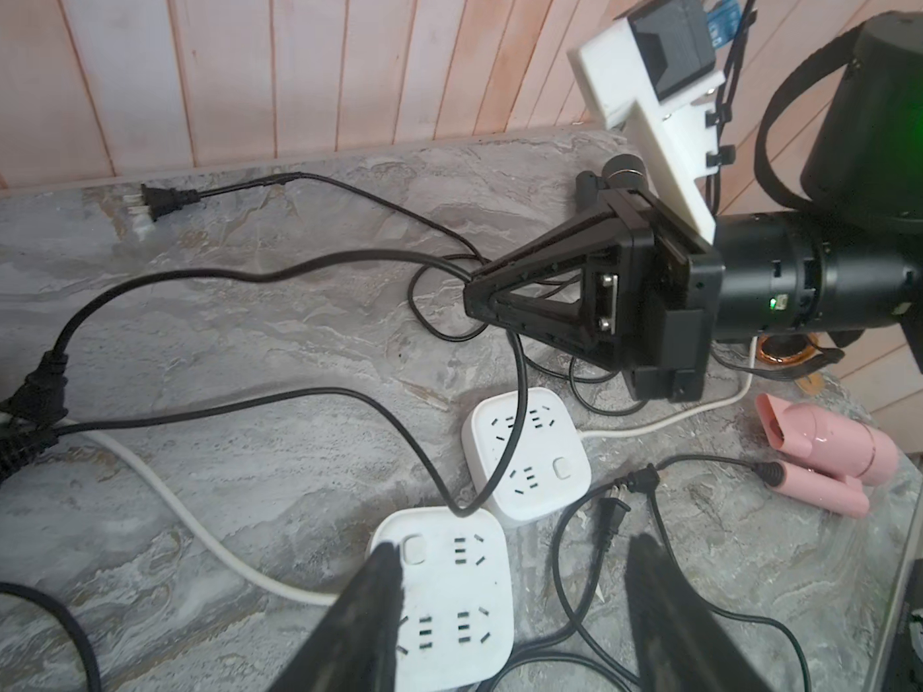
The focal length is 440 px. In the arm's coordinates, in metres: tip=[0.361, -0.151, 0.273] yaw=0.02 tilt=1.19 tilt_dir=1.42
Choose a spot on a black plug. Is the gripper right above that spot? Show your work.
Black plug: pixel (35, 404)
Spot straight below the gripper: (364, 647)
Error right in the image ≈ -0.216 m
Error up in the image ≈ 0.105 m
Image right, in the arm's axes = (cos(yaw), sin(yaw)) = (cos(0.02), sin(0.02)) = (1.000, 0.020)
Image up, in the arm's axes = (-sin(yaw), cos(yaw)) = (-0.020, 1.000)
Move = error right × image right + error up × image up = -0.216 × (1.000, 0.020) + 0.105 × (-0.020, 1.000) = (-0.218, 0.101) m
New position = tip + move = (0.361, -0.151) + (-0.218, 0.101) = (0.143, -0.050) m
Length of the move = √((-0.218)² + 0.101²) = 0.240 m
Lined up (within 0.02 m)? 0.240 ≥ 0.02, so no
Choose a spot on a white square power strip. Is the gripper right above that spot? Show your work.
White square power strip: pixel (454, 553)
Spot straight below the gripper: (364, 647)
Error right in the image ≈ 0.046 m
Error up in the image ≈ 0.048 m
Image right, in the arm's axes = (cos(yaw), sin(yaw)) = (cos(0.02), sin(0.02)) = (1.000, 0.020)
Image up, in the arm's axes = (-sin(yaw), cos(yaw)) = (-0.020, 1.000)
Move = error right × image right + error up × image up = 0.046 × (1.000, 0.020) + 0.048 × (-0.020, 1.000) = (0.045, 0.049) m
New position = tip + move = (0.361, -0.151) + (0.045, 0.049) = (0.406, -0.102) m
Length of the move = √(0.045² + 0.049²) = 0.067 m
Lined up (within 0.02 m)? 0.067 ≥ 0.02, so no
